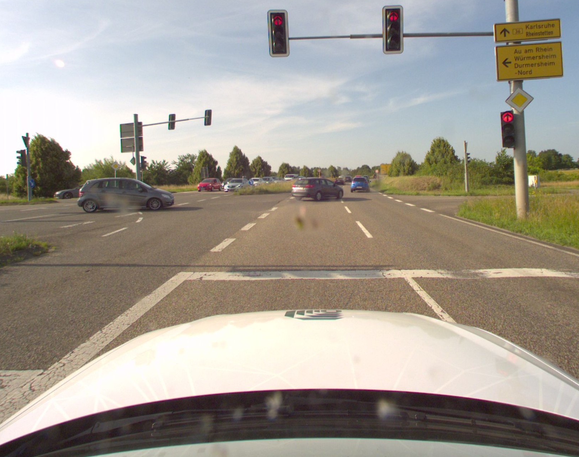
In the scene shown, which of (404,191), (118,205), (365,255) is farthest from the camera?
(404,191)

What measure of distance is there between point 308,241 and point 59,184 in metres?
44.3

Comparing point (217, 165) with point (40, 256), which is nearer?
point (40, 256)

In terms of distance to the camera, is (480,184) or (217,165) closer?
(480,184)

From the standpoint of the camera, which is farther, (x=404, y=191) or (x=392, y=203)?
(x=404, y=191)

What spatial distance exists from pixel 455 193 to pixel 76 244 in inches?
1015

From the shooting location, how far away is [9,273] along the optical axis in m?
6.17

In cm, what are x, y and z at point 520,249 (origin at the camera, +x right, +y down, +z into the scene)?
(479, 43, 706)

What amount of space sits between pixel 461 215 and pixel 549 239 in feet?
16.3

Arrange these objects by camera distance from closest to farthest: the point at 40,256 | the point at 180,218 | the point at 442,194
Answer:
the point at 40,256
the point at 180,218
the point at 442,194

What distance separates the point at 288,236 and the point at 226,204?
1232 centimetres

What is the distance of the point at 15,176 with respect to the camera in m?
41.1

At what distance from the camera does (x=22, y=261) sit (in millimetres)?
7082

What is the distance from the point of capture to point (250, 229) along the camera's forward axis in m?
10.6

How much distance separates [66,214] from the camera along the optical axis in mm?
16577

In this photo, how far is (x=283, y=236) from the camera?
9.09 metres

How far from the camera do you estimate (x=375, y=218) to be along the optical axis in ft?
41.6

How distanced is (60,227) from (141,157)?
2172 centimetres

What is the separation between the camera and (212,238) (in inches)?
354

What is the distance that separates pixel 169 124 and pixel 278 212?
20473 mm

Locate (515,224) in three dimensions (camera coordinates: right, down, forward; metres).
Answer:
(6.52, -0.13, 9.69)

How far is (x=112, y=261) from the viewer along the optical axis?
270 inches

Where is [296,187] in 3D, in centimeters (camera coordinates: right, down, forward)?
(49, -255, 2162)
